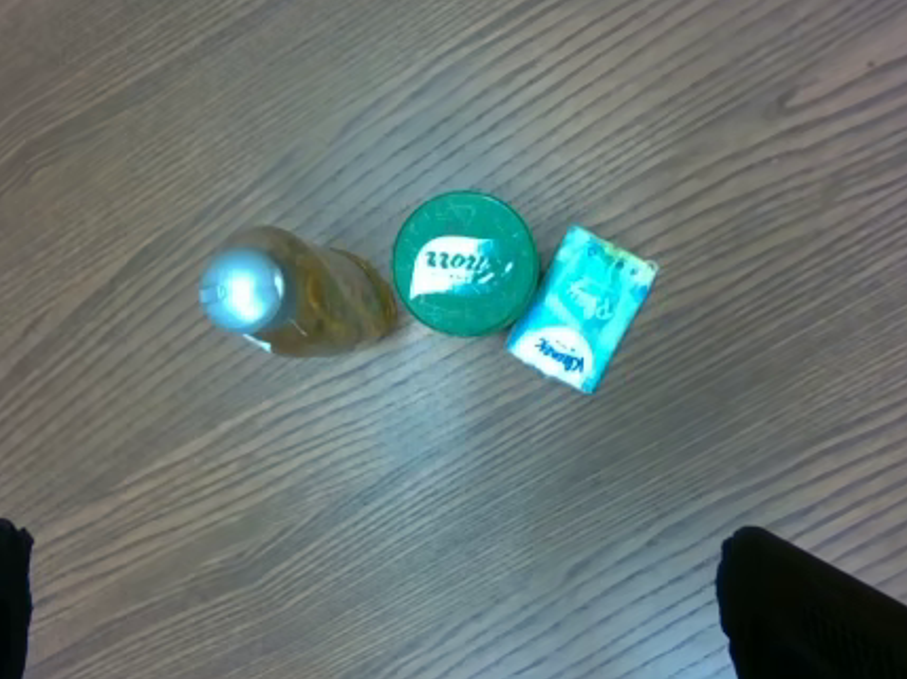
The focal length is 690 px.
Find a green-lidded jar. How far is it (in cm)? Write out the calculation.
Location: (466, 254)
Edge pixels: (394, 263), (538, 263)
Apparent span = 538 - 394 = 144 px
Physical span ≈ 6.3 cm
Depth = focal length × physical span / apparent span = 690 × 6.3 / 144 = 30.2 cm
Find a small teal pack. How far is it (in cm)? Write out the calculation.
Location: (569, 331)
Edge pixels: (547, 372), (616, 246)
Apparent span = √((616 - 547)² + (372 - 246)²) = 144 px
Physical span ≈ 7.3 cm
Depth = focal length × physical span / apparent span = 690 × 7.3 / 144 = 35.0 cm
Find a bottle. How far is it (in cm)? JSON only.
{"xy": [292, 292], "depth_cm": 24.0}
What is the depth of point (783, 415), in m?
0.355
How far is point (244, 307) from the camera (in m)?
0.235
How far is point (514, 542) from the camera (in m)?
0.379
